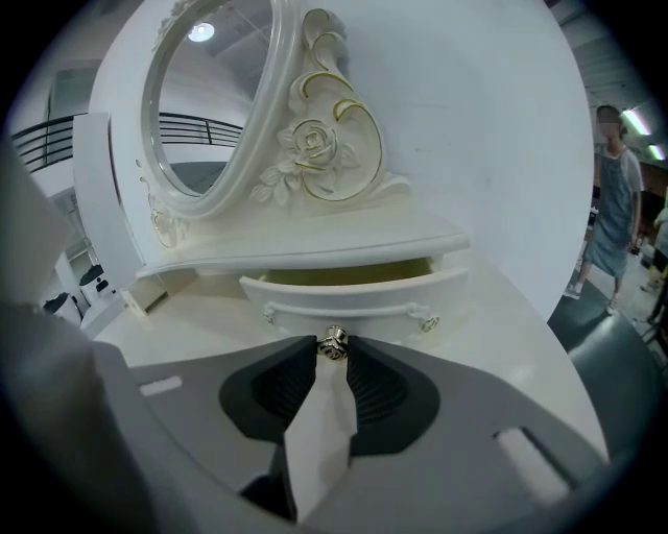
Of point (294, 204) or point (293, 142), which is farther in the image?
point (294, 204)

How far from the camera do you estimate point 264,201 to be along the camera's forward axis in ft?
0.782

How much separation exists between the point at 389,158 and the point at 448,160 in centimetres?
8.7

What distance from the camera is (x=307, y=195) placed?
0.721 ft

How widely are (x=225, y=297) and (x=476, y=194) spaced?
1.491 ft

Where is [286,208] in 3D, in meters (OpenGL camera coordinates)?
(-0.077, 0.087, -0.236)

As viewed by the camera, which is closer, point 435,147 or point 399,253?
point 399,253

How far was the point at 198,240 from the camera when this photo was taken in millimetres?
315

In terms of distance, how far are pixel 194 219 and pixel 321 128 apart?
33.4 centimetres

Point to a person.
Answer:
(611, 209)

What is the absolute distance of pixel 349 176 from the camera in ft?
0.638

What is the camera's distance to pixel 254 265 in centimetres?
13.5

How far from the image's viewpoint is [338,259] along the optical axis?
0.341 ft

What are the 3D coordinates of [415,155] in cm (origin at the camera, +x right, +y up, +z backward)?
(11.1, 14.8, -17.9)

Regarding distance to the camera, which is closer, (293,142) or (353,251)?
(353,251)

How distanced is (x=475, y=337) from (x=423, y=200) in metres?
0.183

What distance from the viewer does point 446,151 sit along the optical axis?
0.167 metres

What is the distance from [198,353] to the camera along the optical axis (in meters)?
0.147
